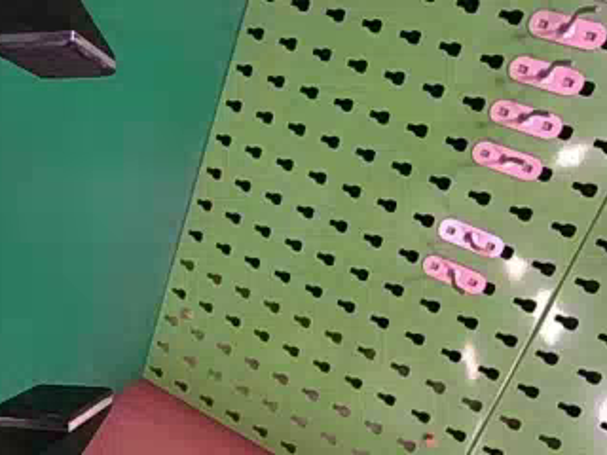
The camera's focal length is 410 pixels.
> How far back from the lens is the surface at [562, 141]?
51.3 cm.
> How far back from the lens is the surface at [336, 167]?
62.0 cm.
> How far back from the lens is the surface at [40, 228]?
46.3 cm.
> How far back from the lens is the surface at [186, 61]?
56.6 cm.
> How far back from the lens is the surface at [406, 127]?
57.9 cm.
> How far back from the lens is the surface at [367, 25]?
60.8 cm.
